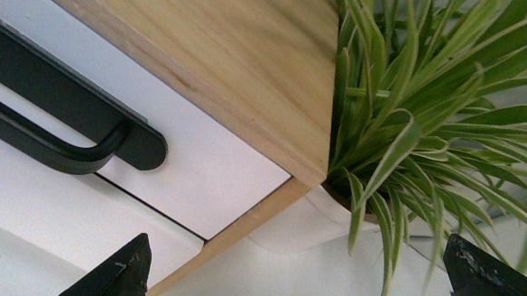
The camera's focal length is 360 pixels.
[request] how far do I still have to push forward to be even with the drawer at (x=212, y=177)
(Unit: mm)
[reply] 79 millimeters more.
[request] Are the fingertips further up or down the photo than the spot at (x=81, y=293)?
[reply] In the photo, the fingertips appear further up.
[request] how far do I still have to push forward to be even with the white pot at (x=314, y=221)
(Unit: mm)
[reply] 196 millimeters more.
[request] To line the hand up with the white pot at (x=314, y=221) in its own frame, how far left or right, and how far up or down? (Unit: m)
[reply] Shift 0.042 meters right and 0.152 meters down.
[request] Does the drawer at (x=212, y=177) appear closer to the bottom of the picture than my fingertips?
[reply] No.
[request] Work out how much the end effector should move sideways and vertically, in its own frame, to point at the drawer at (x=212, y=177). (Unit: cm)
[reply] Move 3.3 centimeters left and 2.8 centimeters down.
